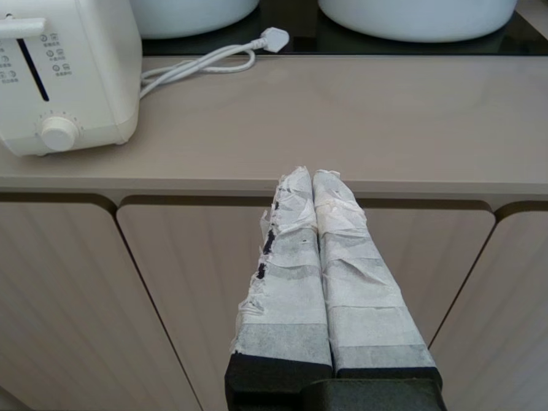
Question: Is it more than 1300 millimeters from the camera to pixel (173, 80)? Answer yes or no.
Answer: no

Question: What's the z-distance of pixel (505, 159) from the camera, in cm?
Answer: Around 41.4 centimeters.

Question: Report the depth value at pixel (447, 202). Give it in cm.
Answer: 41.9 centimeters or so.

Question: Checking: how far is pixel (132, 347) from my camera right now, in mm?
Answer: Looks like 671 millimeters.

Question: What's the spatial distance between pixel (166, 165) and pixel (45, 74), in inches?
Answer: Estimated: 5.2 inches.

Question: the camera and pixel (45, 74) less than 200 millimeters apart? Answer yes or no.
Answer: no

